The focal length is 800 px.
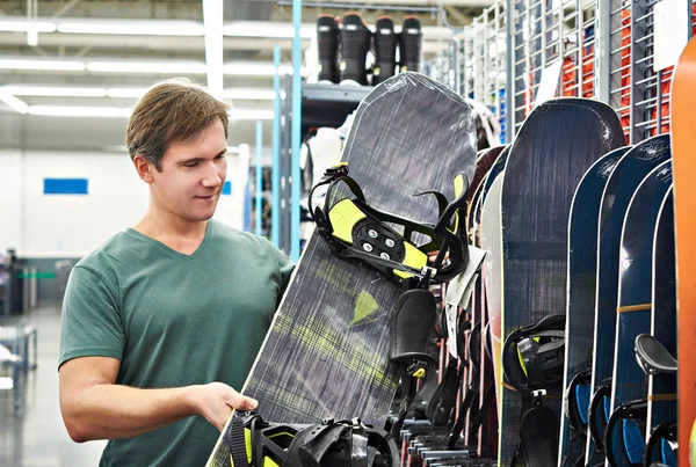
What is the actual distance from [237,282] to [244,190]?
8.41 metres

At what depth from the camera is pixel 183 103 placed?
140 cm

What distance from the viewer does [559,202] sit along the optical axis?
1692 mm

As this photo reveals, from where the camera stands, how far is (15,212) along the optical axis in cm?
739

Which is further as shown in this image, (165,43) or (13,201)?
(165,43)

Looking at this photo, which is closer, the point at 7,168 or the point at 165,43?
the point at 7,168

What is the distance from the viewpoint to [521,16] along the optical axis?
9.82 feet

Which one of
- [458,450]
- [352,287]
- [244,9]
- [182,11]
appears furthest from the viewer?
[182,11]

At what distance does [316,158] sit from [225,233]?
5.46ft

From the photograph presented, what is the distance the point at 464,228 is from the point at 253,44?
10132mm

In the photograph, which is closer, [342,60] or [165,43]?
[342,60]

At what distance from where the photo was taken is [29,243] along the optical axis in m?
14.4

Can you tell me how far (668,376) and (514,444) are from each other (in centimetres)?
52

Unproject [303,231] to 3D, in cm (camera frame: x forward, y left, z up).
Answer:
(420, 23, 1)

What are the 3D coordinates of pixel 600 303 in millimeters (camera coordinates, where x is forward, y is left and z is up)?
(1408, -442, -122)

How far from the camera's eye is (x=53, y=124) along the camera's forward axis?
45.5ft

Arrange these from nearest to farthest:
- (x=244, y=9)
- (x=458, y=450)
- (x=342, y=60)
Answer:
1. (x=458, y=450)
2. (x=342, y=60)
3. (x=244, y=9)

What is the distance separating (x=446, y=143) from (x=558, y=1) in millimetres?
1136

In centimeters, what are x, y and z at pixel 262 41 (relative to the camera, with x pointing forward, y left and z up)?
(1128, 120, 270)

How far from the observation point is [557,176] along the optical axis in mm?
1691

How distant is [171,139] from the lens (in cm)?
139

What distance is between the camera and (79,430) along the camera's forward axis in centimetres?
133

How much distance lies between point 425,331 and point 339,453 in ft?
1.26
